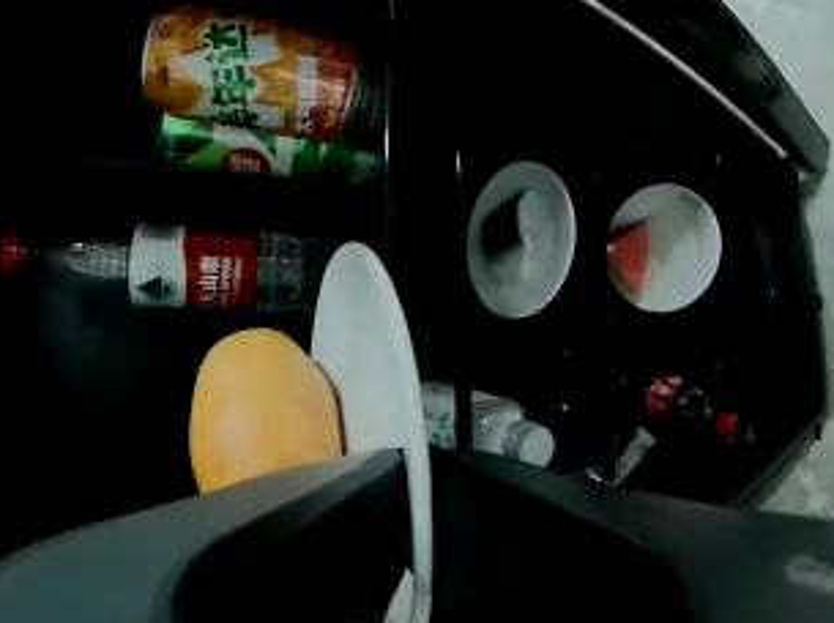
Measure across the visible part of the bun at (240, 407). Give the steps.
Real size ~ 5.2 cm
Edges: (189, 421), (332, 382)
Size in pixels = sqrt((332 - 189)**2 + (421 - 382)**2) = 148 px
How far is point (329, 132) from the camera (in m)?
0.24
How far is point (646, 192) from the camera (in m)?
0.45
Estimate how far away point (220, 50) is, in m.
0.19
